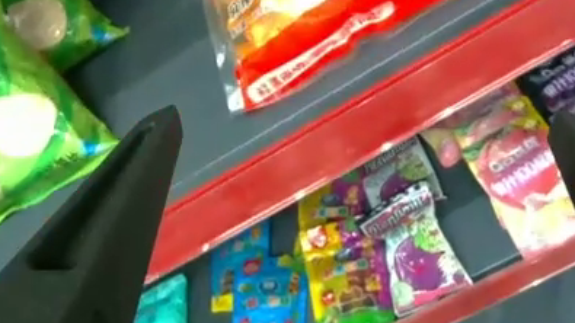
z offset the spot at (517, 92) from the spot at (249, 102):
33.2 cm
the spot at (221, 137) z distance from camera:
31.7 cm
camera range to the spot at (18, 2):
42.5 cm
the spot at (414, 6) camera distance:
27.7 cm
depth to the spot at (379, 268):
65.5 cm
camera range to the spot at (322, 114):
28.4 cm
